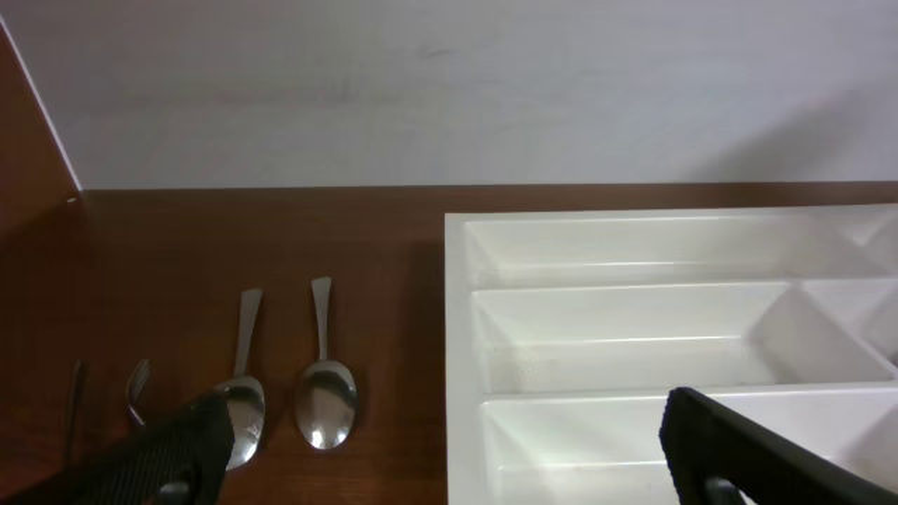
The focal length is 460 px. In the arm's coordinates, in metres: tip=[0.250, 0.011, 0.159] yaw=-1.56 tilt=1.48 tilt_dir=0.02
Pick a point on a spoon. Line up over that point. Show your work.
Spoon: pixel (326, 399)
Spot straight below the gripper: below the picture
Offset right in the picture ≈ -0.084 m
Offset up in the picture ≈ 0.141 m
Picture right, in the arm's axes = (cos(yaw), sin(yaw)) = (cos(-1.56), sin(-1.56)) = (0.011, -1.000)
Picture up, in the arm's axes = (-sin(yaw), cos(yaw)) = (1.000, 0.011)
Move = offset right × picture right + offset up × picture up = -0.084 × (0.011, -1.000) + 0.141 × (1.000, 0.011) = (0.140, 0.086) m
Target = tip + move = (0.250, 0.011) + (0.140, 0.086) = (0.390, 0.097) m
Length of the move = √(0.140² + 0.086²) = 0.164 m
Lined up before the move (within 0.02 m)? 0.164 ≥ 0.02, so no
